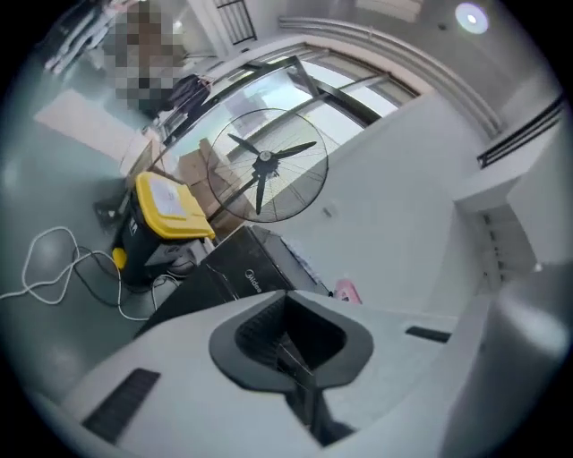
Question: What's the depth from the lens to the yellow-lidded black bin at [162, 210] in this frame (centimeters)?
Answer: 43.5 cm

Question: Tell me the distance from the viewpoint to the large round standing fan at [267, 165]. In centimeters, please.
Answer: 79.2 cm

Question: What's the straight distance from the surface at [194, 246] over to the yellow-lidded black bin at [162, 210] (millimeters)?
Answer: 918 mm

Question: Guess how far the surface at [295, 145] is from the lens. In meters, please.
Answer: 0.809 m

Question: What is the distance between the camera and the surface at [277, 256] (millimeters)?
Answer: 301 mm

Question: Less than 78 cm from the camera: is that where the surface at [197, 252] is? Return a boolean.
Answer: False

